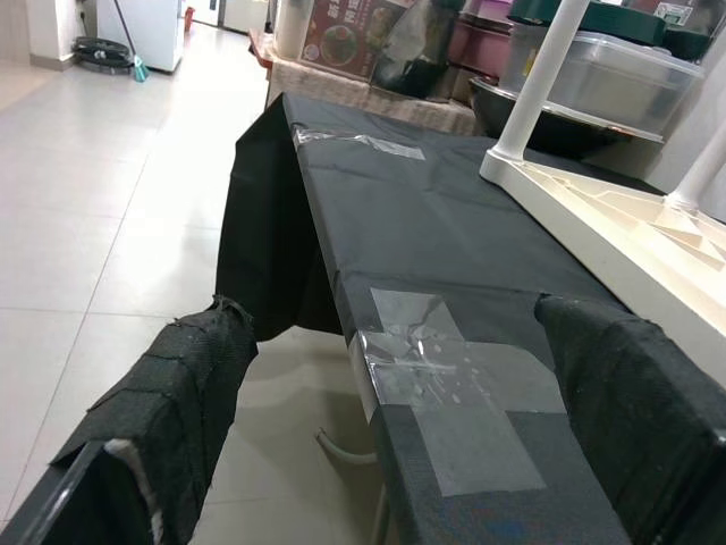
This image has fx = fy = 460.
[INFO] the surface at <567, 214> ↔ the surface at <656, 224> distance: 23 cm
[INFO] dist the surface at <195, 450> to the surface at <92, 303>: 128 cm
[INFO] viewer distance to the surface at <397, 471>: 20 cm
[INFO] lens-to-surface at <677, 316> distance: 39 cm
[INFO] closest between the surface at <92, 303> and the surface at <567, 214>: The surface at <567, 214>
[INFO] the surface at <693, 49> range from camera: 93 cm
[INFO] lens-to-surface at <195, 450> distance: 8 cm
[INFO] distance camera to the surface at <656, 224>: 65 cm
